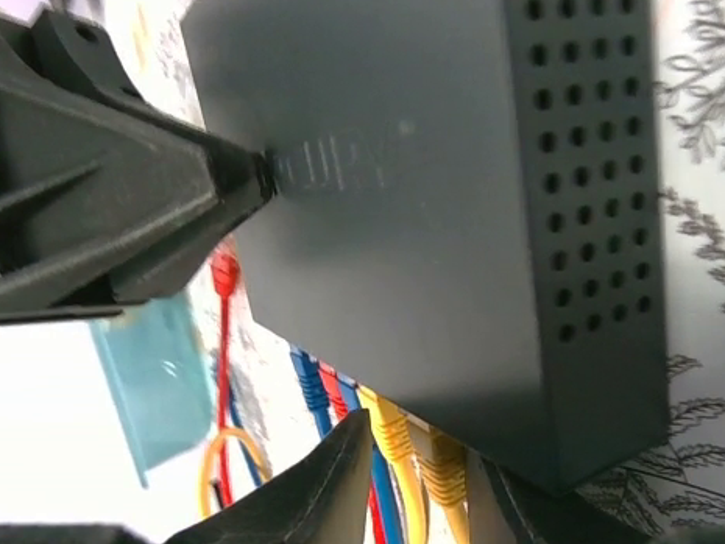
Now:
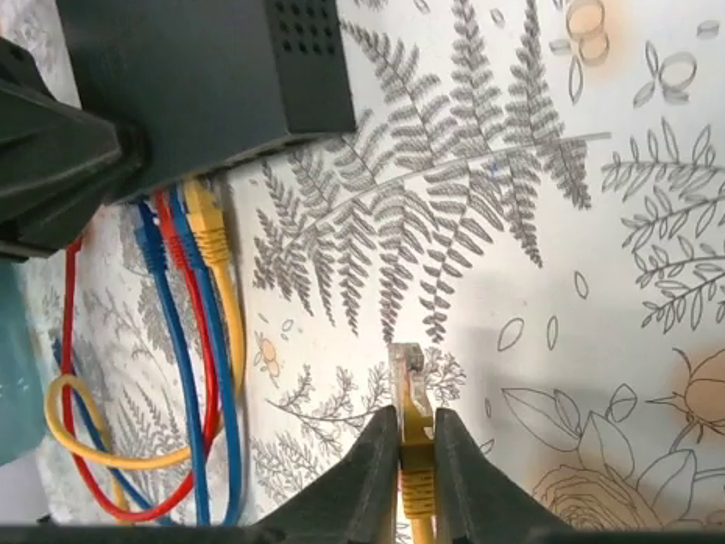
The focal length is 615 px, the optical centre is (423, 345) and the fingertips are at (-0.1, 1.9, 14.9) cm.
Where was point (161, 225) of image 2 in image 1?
[322, 375]
